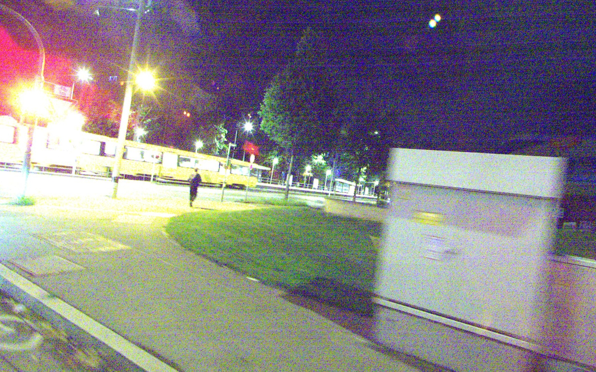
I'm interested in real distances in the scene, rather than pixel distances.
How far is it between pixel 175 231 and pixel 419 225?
588cm

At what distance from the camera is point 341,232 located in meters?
7.01

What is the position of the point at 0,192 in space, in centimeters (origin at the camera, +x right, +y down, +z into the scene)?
(-1141, 26, 1223)

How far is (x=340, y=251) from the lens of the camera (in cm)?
598

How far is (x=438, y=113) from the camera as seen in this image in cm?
284

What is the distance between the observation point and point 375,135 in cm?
3707

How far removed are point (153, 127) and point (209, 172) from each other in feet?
62.8

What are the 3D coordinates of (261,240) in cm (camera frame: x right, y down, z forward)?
(-75, 107, 651)

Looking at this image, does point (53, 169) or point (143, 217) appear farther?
point (53, 169)

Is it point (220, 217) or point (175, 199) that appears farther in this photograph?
point (175, 199)

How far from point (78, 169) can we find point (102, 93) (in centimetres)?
3065

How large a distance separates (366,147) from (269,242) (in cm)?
3133

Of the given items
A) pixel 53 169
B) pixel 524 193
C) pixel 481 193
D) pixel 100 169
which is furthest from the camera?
pixel 100 169

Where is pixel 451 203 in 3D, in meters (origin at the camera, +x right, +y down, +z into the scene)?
(1.42, 0.16, 2.96)

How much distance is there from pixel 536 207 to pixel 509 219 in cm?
21

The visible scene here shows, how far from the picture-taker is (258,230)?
7292 millimetres

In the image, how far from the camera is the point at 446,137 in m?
2.90

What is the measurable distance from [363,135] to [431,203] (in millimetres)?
32304

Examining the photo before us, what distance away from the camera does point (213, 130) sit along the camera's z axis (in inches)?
2238

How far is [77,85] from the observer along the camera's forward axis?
46374 millimetres

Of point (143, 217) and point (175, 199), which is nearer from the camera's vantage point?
point (143, 217)

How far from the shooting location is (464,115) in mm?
2911

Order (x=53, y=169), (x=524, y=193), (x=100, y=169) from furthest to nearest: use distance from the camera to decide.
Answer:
(x=100, y=169) → (x=53, y=169) → (x=524, y=193)
